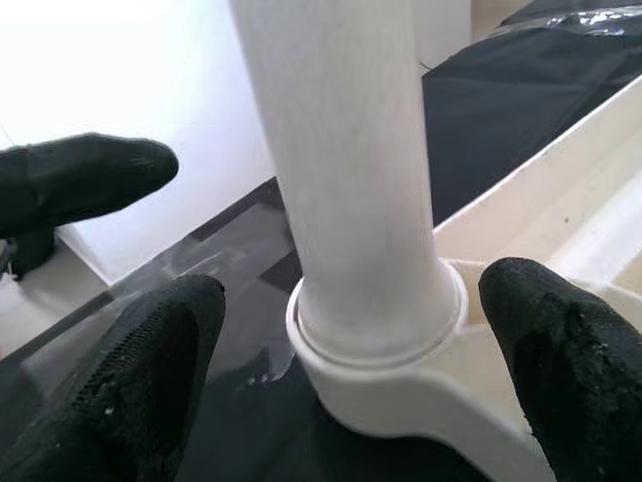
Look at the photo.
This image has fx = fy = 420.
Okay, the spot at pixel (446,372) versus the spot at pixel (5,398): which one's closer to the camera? spot at pixel (446,372)
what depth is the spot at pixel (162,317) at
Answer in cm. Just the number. 7
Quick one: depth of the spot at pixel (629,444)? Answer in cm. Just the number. 6
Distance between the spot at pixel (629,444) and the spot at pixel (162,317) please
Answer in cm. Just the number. 7
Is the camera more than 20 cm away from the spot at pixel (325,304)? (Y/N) N
